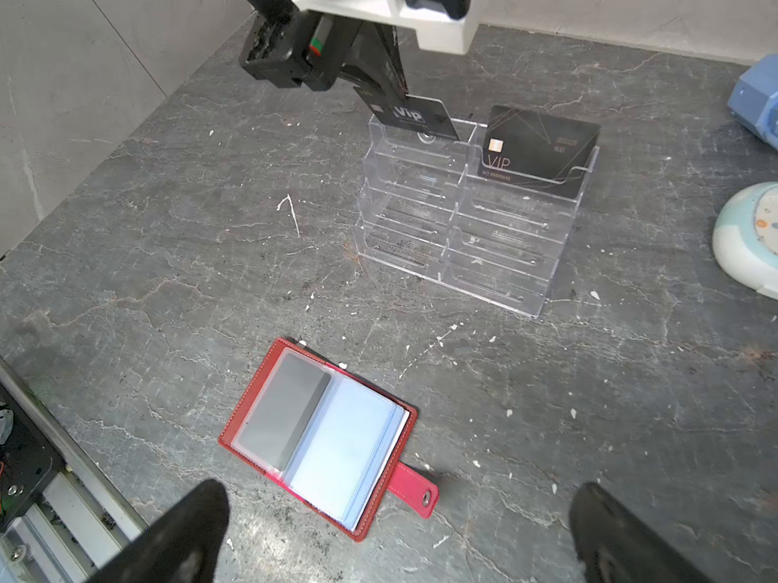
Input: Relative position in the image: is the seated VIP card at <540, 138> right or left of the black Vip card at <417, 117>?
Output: right
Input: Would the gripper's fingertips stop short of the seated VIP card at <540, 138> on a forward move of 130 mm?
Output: yes
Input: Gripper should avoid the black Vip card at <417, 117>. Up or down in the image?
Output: down
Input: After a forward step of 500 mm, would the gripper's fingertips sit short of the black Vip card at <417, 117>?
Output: no
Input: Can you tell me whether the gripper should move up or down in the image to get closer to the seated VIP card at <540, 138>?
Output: up
